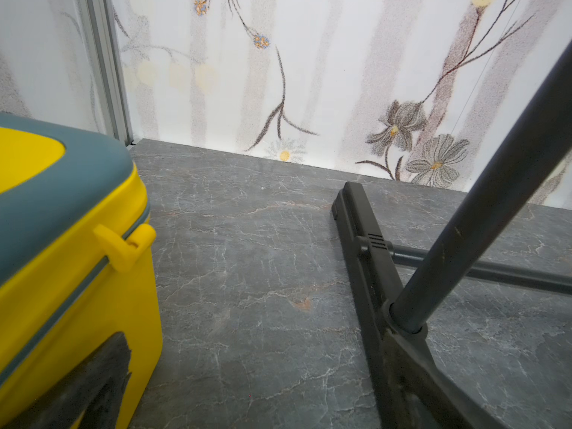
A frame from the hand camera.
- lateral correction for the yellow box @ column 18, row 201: left 6.3 centimeters
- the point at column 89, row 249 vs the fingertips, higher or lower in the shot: higher
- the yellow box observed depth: 6.7 centimeters
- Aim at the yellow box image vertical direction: up
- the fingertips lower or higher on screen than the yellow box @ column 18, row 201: lower
